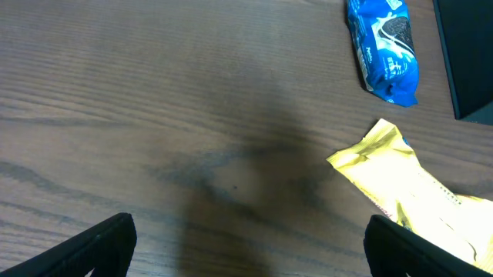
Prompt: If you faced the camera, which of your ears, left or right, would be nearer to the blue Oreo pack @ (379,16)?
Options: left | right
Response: left

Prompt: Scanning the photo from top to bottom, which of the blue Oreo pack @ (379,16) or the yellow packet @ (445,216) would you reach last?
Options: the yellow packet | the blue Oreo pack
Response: the yellow packet

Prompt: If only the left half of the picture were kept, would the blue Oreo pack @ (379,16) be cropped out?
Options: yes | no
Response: yes

